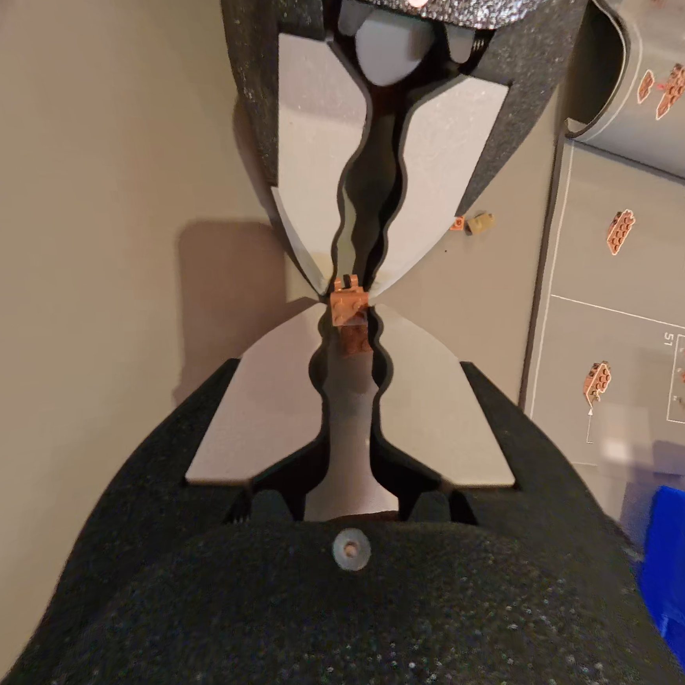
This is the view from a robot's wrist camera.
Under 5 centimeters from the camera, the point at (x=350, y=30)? No.
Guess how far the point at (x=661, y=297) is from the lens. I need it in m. 0.192 meters.
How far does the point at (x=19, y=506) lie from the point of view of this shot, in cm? 13.8 centimeters.
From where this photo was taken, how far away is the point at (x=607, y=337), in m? 0.185 meters.
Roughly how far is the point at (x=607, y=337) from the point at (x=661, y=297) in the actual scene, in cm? 4.8 centimeters.
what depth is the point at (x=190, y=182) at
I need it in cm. 14.6 centimeters.
